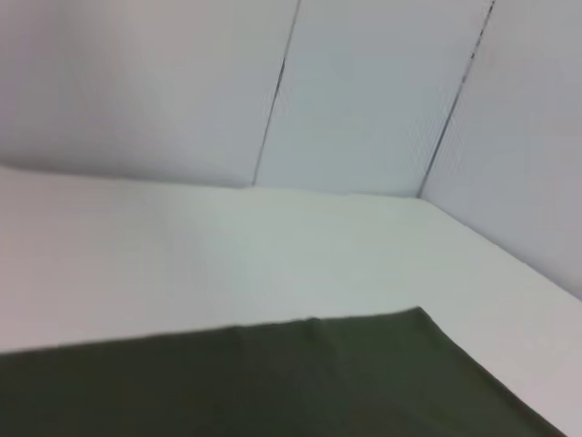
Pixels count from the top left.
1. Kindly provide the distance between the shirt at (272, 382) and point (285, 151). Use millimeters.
Approximately 508mm.
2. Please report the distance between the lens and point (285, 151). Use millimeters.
Approximately 904mm.
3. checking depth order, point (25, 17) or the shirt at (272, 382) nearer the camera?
The shirt at (272, 382).
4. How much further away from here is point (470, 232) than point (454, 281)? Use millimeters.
Approximately 214mm.
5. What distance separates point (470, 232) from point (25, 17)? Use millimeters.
Approximately 754mm.
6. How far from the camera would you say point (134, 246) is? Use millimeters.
Approximately 614mm.
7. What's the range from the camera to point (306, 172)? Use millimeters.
Approximately 943mm.
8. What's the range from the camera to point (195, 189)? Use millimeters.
Approximately 816mm.
